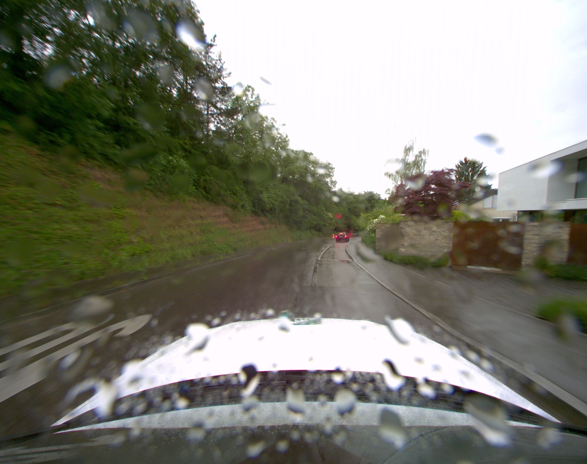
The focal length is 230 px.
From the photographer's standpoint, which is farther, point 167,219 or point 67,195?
point 167,219

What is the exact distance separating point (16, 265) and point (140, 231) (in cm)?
449

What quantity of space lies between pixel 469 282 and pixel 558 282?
3366 millimetres

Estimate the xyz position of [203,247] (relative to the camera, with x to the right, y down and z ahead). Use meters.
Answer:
(-5.25, 0.87, 13.33)

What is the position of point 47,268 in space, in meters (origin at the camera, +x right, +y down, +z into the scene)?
(-6.30, 0.92, 5.91)

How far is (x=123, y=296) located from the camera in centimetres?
558

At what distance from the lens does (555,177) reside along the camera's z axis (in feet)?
46.5

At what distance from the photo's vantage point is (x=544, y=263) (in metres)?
8.48

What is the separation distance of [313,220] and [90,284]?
41.2 m

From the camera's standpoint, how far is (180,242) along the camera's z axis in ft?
39.2

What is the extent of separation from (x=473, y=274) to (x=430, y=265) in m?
1.92

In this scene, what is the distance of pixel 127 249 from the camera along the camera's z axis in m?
8.73

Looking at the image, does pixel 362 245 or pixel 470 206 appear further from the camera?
pixel 470 206

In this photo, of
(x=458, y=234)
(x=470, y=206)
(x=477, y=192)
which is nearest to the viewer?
(x=458, y=234)

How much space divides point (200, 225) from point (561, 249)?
18026 mm

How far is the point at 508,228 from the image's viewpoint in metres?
9.17

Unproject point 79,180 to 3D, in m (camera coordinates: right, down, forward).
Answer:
(-7.72, -1.82, 8.30)

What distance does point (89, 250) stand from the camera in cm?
726

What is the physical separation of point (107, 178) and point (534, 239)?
17.7m

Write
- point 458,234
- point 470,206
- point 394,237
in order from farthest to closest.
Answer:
point 470,206
point 394,237
point 458,234

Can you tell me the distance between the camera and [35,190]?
6.57 m

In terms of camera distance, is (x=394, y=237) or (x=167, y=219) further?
(x=394, y=237)

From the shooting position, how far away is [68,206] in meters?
7.43
